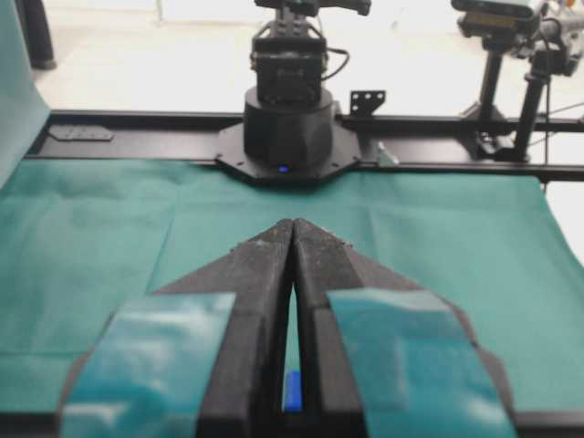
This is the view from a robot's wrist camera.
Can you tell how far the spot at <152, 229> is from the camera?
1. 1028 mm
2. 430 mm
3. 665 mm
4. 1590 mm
3
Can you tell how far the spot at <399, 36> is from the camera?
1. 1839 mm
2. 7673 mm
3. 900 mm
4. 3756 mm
4
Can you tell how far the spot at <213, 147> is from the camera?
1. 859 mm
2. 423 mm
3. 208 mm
1
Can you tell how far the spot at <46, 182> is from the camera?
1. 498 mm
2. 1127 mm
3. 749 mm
3
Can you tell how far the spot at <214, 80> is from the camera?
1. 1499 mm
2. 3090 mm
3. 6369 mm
2
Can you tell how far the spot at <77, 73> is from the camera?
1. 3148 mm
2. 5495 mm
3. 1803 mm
1
